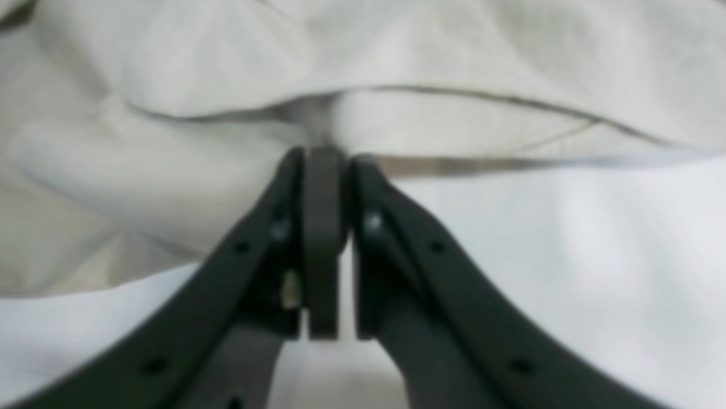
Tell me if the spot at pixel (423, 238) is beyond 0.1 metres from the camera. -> no
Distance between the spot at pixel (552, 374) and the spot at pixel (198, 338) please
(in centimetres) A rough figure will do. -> Around 5 centimetres.
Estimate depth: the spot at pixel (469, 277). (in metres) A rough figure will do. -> 0.08 metres.
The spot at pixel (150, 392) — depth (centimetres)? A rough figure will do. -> It's about 5 centimetres away.
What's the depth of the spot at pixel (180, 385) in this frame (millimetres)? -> It's 54 millimetres away.
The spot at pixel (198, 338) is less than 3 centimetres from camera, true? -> no
